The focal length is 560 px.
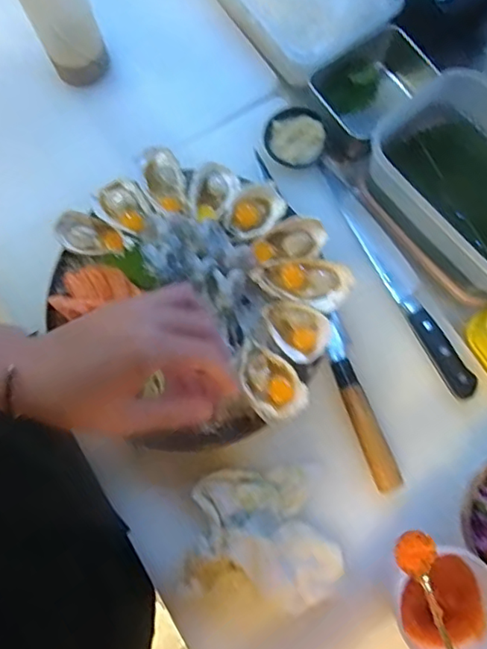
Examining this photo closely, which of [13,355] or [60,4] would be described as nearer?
[13,355]

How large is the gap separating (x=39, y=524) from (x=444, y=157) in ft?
1.85

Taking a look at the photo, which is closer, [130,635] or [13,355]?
[13,355]

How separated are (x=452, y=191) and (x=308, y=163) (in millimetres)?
173

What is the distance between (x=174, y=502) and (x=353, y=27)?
1.817 ft

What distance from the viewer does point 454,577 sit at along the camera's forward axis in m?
0.52

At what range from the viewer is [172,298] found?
1.361 ft

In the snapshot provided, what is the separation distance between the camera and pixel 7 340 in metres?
0.38

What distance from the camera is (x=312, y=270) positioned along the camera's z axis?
0.54 m

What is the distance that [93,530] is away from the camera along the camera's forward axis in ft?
1.56

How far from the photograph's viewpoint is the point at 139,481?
0.56 metres

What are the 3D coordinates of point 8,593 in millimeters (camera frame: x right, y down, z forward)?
(-180, 205, 446)

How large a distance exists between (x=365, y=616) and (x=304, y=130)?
52.0 cm

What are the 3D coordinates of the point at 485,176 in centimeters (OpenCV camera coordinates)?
(27.7, -17.0, 62.4)

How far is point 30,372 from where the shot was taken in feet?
1.20

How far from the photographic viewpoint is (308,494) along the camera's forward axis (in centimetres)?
57.9

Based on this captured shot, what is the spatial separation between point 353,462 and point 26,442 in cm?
31.6

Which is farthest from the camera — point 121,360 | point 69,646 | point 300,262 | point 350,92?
point 350,92

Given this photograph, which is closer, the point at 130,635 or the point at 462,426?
the point at 130,635

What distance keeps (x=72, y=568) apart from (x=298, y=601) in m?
0.21

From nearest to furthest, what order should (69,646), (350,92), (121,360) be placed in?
(121,360)
(69,646)
(350,92)

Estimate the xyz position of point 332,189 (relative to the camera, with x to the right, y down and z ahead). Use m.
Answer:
(0.105, -0.160, 0.646)

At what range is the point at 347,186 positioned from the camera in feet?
2.20
